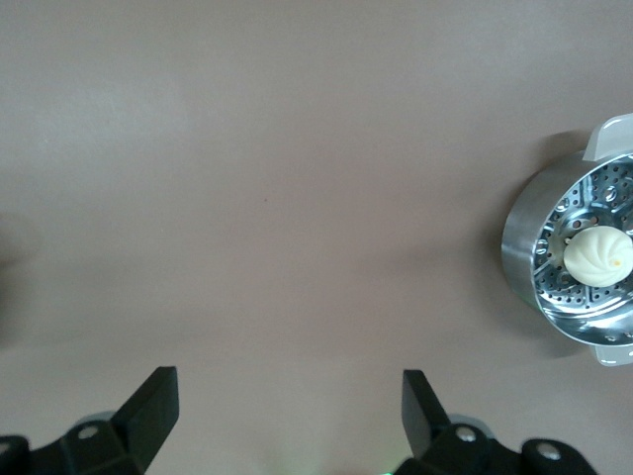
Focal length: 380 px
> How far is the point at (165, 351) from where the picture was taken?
551 millimetres
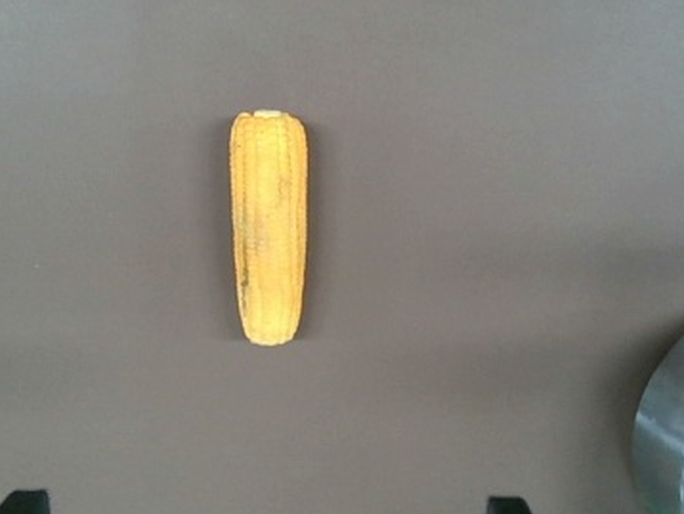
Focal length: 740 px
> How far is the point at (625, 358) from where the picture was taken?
552 millimetres
